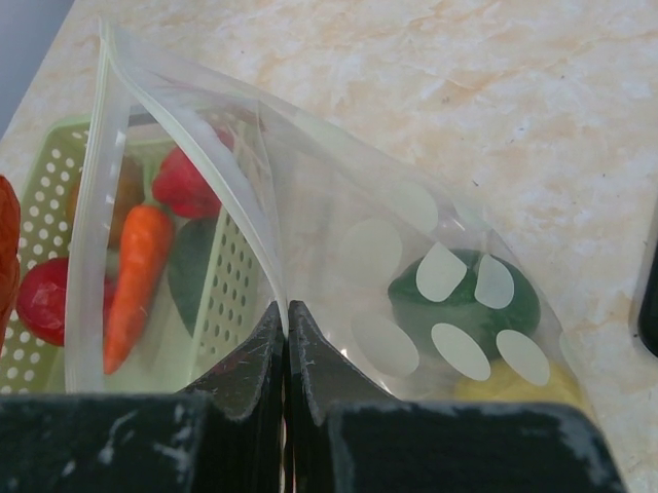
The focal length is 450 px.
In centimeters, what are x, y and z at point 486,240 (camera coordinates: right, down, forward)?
(11.0, -0.4, 31.9)

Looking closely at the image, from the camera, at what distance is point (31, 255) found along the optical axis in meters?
0.365

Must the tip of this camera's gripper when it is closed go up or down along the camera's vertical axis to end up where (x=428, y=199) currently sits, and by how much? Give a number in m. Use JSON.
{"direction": "up", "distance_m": 0.057}

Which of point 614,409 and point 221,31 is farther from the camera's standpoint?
point 221,31

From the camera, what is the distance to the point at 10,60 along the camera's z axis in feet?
1.962

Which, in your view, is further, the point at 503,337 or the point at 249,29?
the point at 249,29

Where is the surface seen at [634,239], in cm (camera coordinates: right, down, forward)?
(19.6, -0.4, 29.7)

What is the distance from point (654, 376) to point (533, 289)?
0.079m

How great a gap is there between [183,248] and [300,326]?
27.8 centimetres

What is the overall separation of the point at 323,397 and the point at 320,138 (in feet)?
1.127

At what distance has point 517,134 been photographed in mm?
348

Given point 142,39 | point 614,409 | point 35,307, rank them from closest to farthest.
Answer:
point 614,409, point 35,307, point 142,39

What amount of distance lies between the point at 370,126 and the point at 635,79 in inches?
7.73

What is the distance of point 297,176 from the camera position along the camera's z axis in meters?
0.379

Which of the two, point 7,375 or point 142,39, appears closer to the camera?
point 7,375

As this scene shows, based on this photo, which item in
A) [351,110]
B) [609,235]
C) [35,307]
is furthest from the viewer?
[351,110]

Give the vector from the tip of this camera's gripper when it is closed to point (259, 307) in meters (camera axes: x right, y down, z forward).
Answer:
(-0.041, 0.026, 0.198)

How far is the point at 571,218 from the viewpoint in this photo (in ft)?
1.026

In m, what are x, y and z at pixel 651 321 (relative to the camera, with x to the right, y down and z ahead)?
(0.184, 0.043, 0.263)

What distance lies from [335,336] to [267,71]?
28.5cm

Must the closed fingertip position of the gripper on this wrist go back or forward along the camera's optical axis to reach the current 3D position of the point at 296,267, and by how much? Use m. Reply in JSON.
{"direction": "forward", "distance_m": 0.198}

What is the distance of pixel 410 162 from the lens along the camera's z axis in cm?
36.4

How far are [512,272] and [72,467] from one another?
308 millimetres

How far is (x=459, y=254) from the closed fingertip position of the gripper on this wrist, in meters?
0.197

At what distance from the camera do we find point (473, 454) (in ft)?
0.103

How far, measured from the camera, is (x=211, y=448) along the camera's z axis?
37 millimetres

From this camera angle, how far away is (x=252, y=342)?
0.345 ft
